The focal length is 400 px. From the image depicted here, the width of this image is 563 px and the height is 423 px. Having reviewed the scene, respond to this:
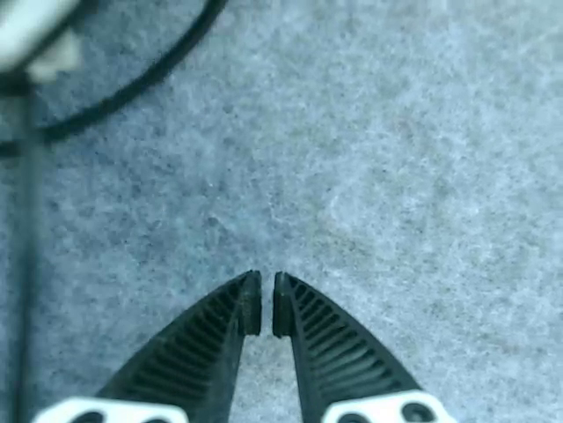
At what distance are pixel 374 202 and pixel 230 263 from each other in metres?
0.05

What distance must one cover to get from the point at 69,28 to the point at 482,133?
0.468 feet

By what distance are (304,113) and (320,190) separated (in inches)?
1.05

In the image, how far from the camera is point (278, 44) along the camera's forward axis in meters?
0.13

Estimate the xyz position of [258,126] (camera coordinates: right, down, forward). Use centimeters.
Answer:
(-1.1, -2.9, 13.3)

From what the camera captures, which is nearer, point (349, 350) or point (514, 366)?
point (349, 350)

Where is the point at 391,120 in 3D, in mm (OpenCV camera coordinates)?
(35, -32, 137)

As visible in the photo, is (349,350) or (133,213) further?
(133,213)

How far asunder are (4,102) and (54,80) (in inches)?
0.65

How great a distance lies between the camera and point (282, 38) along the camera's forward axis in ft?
0.44

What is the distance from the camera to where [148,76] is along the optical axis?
5.10 inches

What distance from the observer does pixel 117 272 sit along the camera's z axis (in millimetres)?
127

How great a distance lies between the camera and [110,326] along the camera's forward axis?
0.13m

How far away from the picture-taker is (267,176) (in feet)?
0.44

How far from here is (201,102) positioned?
0.13 metres

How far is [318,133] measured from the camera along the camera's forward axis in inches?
5.31

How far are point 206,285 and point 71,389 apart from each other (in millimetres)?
52

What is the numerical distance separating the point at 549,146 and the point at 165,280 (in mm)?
142

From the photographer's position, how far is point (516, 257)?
0.467 ft

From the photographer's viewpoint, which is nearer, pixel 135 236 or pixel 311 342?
pixel 311 342

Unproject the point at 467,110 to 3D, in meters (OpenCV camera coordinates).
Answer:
(0.063, -0.036, 0.141)
